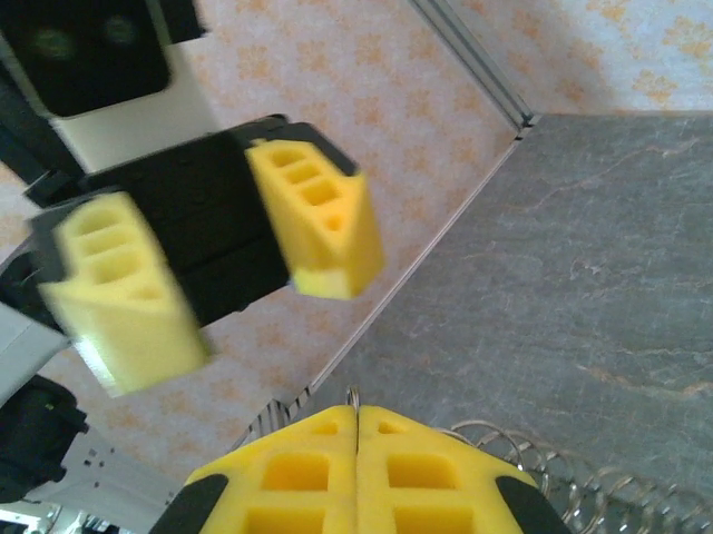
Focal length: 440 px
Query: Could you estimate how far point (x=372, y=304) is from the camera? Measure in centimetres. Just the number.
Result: 87.3
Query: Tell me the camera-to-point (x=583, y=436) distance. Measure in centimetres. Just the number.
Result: 39.0
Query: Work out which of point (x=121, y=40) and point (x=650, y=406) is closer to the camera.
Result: point (x=121, y=40)
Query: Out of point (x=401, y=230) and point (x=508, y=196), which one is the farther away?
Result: point (x=401, y=230)
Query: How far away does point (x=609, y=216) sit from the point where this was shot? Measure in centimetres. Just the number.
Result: 51.1
